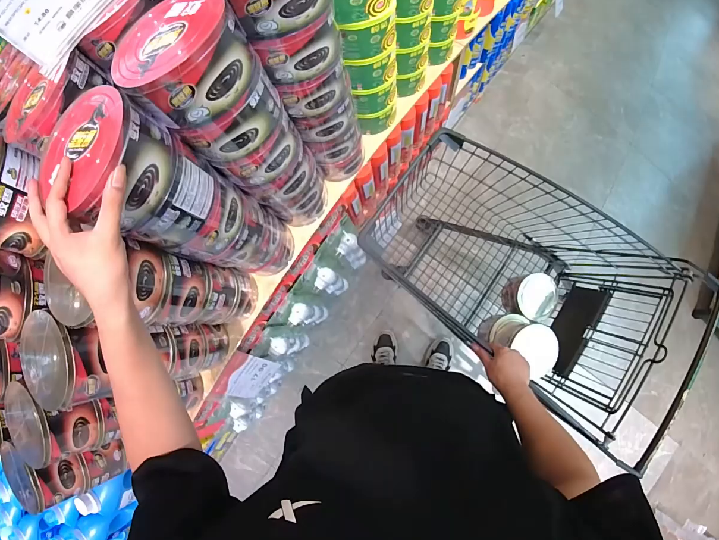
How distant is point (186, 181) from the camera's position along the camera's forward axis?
0.376 metres

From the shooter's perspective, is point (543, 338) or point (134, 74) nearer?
point (134, 74)

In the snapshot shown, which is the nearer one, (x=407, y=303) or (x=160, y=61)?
(x=160, y=61)

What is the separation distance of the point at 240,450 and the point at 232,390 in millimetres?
744

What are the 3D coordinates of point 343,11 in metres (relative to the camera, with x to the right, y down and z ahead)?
(-0.031, -0.387, 0.446)

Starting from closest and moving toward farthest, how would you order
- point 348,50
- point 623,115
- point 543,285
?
point 348,50
point 543,285
point 623,115

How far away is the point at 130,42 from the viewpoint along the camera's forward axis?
272 millimetres

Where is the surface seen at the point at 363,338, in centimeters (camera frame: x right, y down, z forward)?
(1.6, 27.4, 145.2)

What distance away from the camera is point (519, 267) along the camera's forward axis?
3.452 ft

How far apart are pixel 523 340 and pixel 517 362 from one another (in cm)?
29.2

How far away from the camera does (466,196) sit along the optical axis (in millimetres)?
1050

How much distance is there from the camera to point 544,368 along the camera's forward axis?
82.1 centimetres

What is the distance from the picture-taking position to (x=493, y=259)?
41.79 inches

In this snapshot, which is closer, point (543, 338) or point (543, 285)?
point (543, 338)

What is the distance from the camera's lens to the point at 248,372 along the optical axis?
0.897m

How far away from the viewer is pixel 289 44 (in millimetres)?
397

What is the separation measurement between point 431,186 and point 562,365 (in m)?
0.625

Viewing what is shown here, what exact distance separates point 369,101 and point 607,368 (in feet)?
2.610

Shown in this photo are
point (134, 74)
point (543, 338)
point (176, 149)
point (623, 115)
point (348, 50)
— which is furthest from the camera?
point (623, 115)

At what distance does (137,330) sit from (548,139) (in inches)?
72.99

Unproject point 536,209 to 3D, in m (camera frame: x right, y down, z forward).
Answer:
(0.467, -0.164, 0.881)

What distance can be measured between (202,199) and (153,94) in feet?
0.505

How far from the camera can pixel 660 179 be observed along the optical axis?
4.496ft
